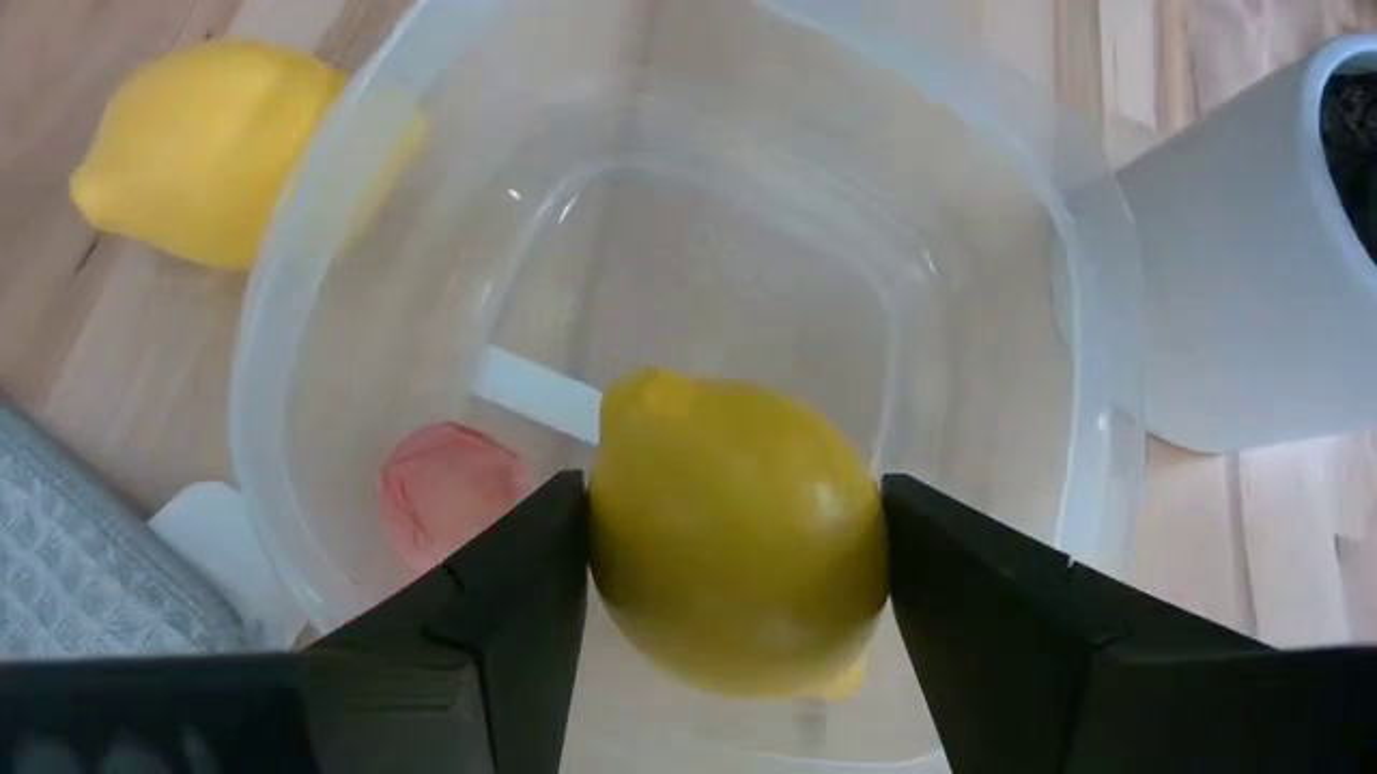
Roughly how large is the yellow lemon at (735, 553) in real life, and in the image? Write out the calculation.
Real size ≈ 4.2 cm
Endpoints: (717, 690), (759, 387)
Apparent size = √((759 - 717)² + (690 - 387)²) = 306 px
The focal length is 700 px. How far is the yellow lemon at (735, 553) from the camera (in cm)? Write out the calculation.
Depth = focal length · real size / apparent size = 700 · 4.2 / 306 = 9.6 cm
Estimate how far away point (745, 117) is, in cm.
18.9
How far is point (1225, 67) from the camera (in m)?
0.278
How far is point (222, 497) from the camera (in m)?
0.138
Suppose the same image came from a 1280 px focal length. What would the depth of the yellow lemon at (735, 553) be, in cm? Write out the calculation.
Depth = focal length · real size / apparent size = 1280 · 4.2 / 306 = 17.6 cm
